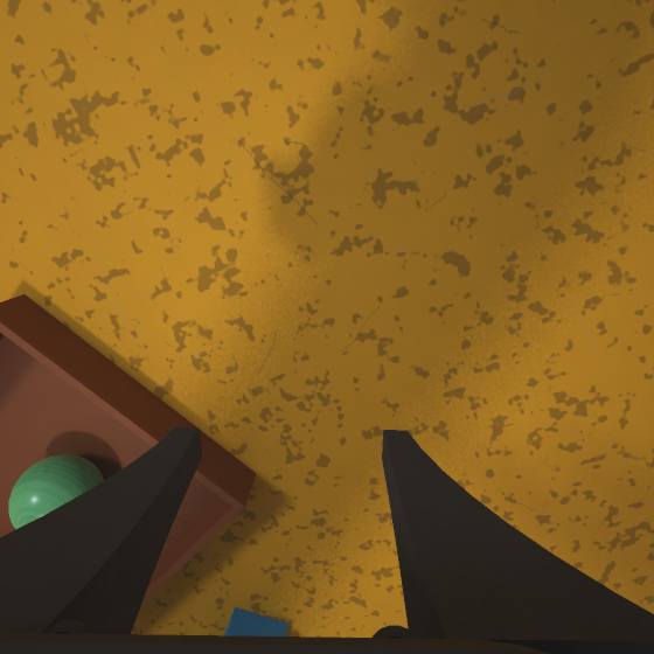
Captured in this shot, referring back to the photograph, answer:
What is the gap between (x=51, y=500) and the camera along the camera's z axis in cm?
22.1

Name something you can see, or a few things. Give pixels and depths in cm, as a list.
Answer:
- tray [95, 436]: 25.4 cm
- ball [50, 487]: 22.3 cm

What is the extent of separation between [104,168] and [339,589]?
268 mm

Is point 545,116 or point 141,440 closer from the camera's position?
point 545,116

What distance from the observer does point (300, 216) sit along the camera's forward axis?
0.212 m

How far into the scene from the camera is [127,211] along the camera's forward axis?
0.217 metres

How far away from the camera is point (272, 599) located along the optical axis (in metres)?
0.286

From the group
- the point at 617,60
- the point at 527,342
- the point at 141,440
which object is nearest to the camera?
the point at 617,60

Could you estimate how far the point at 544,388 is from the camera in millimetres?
231

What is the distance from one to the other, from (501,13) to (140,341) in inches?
8.65

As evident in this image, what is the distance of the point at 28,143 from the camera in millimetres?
210

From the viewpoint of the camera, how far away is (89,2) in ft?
0.626

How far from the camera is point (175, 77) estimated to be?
197 millimetres

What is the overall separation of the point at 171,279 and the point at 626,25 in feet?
0.730

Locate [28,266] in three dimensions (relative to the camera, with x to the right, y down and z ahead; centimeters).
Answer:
(-14.9, -3.0, 22.9)

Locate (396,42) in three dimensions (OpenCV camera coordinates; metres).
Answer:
(0.029, -0.117, 0.188)

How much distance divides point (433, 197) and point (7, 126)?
196 mm

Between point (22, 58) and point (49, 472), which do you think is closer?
point (22, 58)
